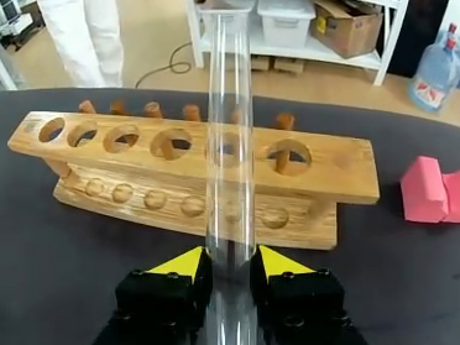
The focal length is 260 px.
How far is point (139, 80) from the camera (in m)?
1.59
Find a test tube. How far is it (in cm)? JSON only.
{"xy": [231, 320], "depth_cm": 8.9}
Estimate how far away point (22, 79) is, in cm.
176.3
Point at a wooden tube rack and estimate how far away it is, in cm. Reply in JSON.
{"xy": [129, 168], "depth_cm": 12.5}
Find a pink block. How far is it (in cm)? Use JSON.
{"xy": [423, 191], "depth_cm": 16.4}
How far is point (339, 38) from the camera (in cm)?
127.9
